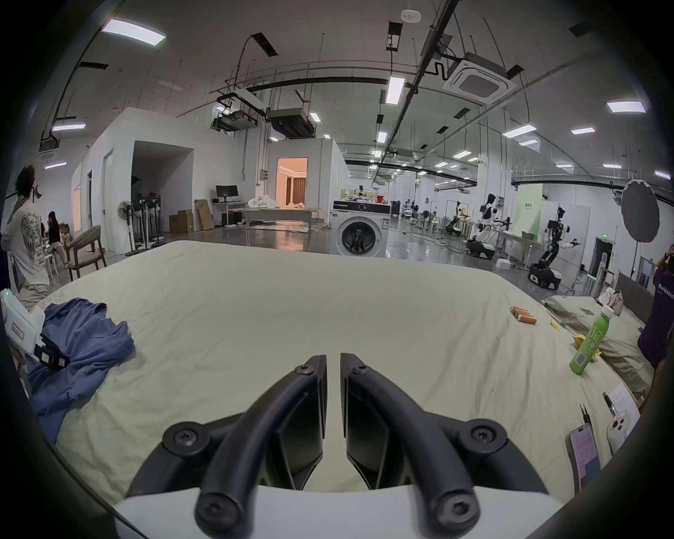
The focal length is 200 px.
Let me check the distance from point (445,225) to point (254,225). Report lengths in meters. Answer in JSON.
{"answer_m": 7.030}
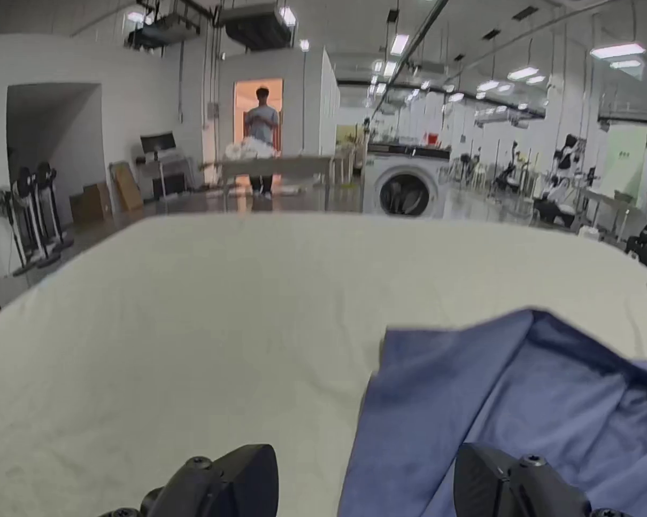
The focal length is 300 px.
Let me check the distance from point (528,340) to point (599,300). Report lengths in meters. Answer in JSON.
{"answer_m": 0.329}
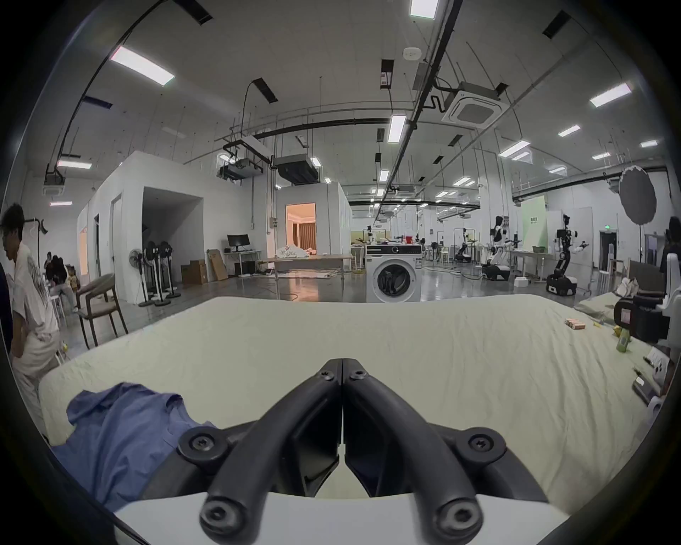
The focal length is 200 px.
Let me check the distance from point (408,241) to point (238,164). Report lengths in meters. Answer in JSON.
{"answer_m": 5.608}
